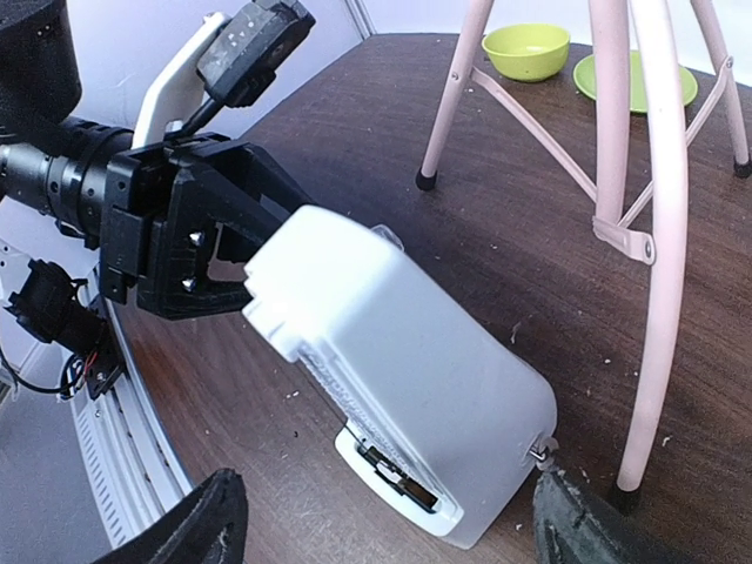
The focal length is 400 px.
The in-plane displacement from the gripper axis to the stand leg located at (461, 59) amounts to 4.7 centimetres right and 12.4 centimetres up.
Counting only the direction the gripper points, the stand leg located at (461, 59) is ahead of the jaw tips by 19.3 centimetres.
